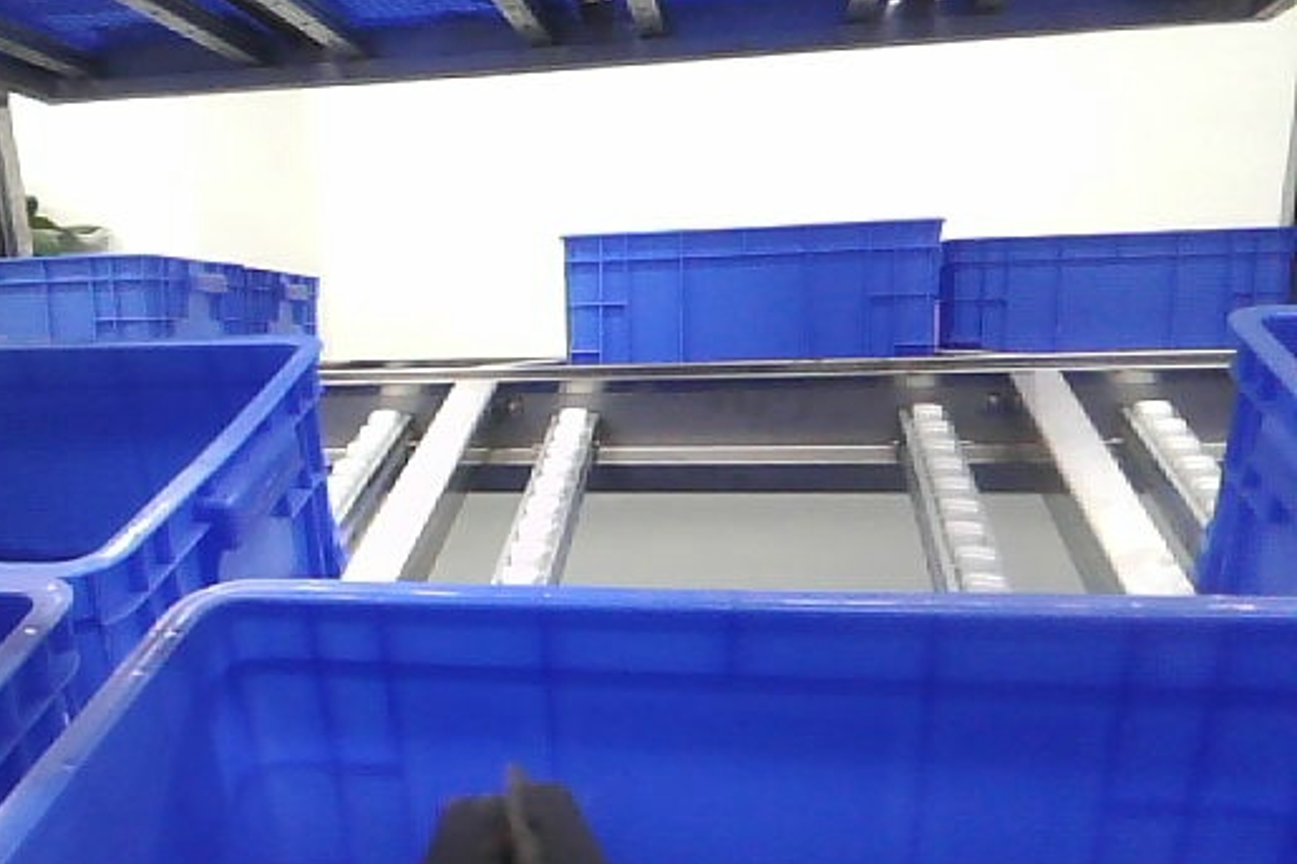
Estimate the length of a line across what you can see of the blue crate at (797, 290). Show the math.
Actual size ≈ 42.0 cm
Opposite edges: (567, 299), (934, 287)
Size in the image = √((934 − 567)² + (299 − 287)²) = 367 px
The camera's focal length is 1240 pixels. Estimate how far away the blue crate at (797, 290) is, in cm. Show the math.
Depth = focal length × actual size / size in the image = 1240 × 42.0 / 367 = 141.9 cm
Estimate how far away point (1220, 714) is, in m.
0.435
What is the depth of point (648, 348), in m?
1.491
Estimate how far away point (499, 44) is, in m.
2.054
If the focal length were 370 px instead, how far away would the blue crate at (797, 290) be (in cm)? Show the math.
Depth = focal length × actual size / size in the image = 370 × 42.0 / 367 = 42.3 cm
